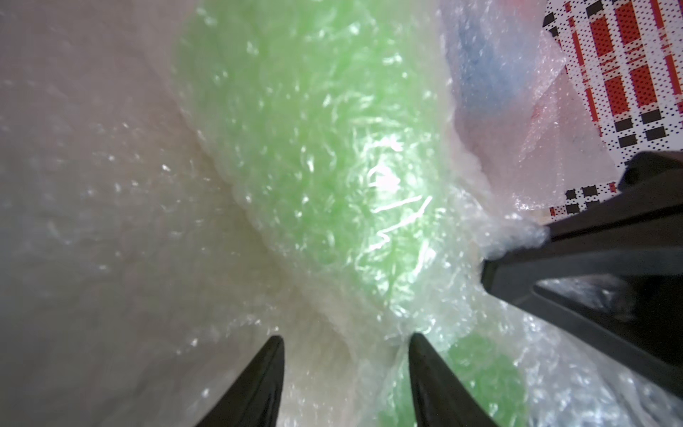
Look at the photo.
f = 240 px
- Is the point at (410, 62) nearer to the point the photo was taken from than the point at (540, 80)? (yes/no)
- Yes.
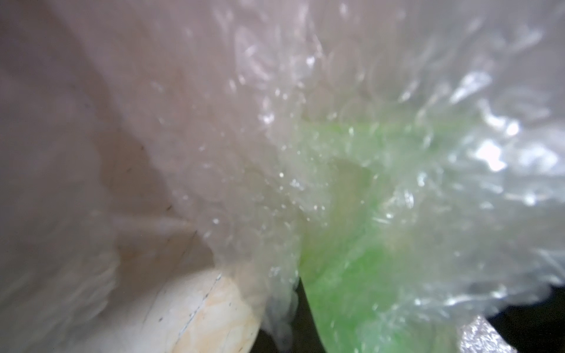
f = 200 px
- Is the point at (58, 294) nearer to the point the photo was taken from than the point at (209, 274)? (yes/no)
- Yes.
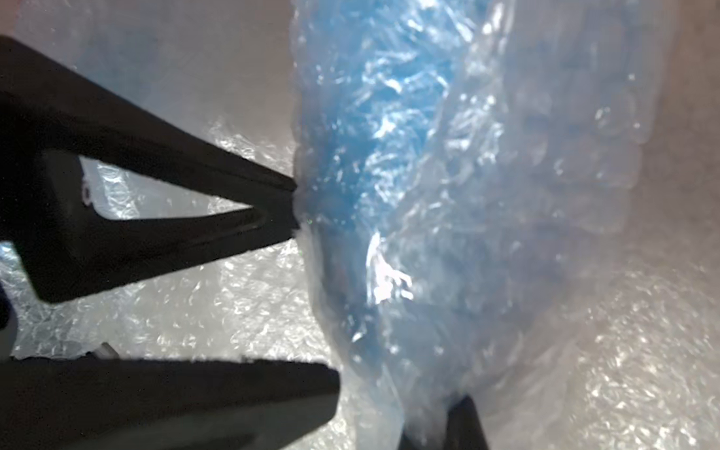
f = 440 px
- Is the point at (616, 358) nearer to the point the photo was taken from than the point at (251, 235)? (yes/no)
- No.
